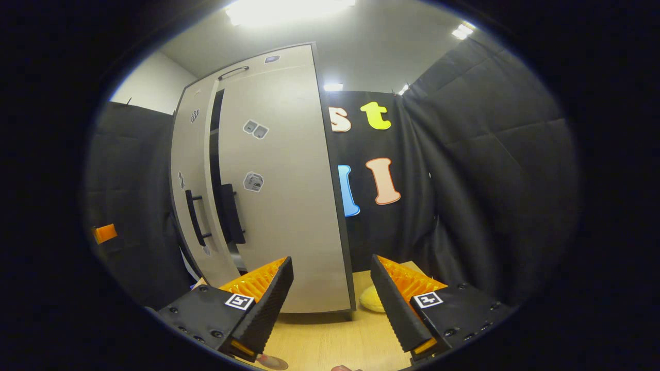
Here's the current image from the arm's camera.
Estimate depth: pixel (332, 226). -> 343 mm
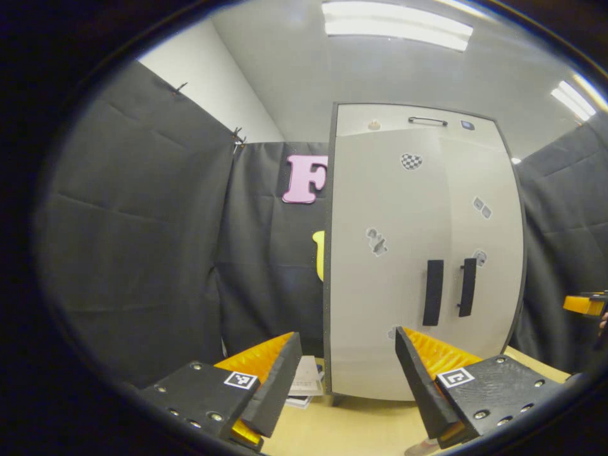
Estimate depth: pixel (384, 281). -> 416 mm
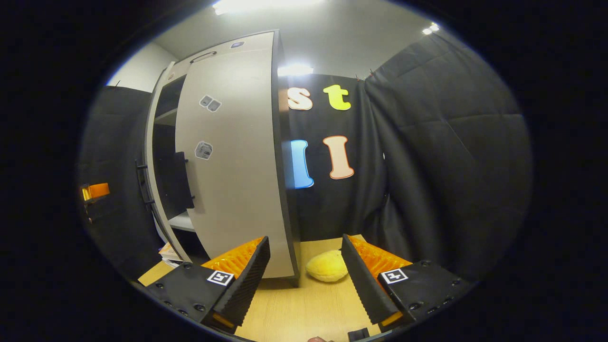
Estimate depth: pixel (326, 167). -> 952 mm
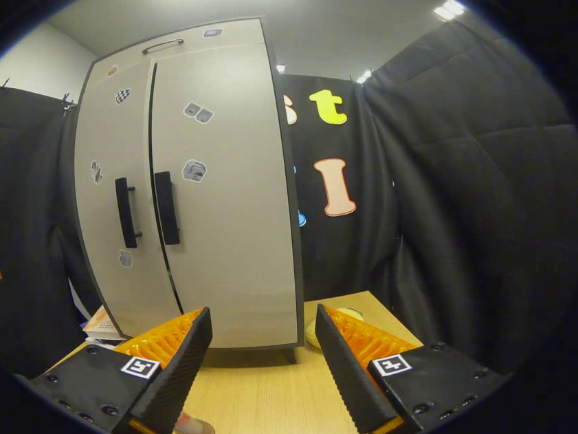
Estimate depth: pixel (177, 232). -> 372 mm
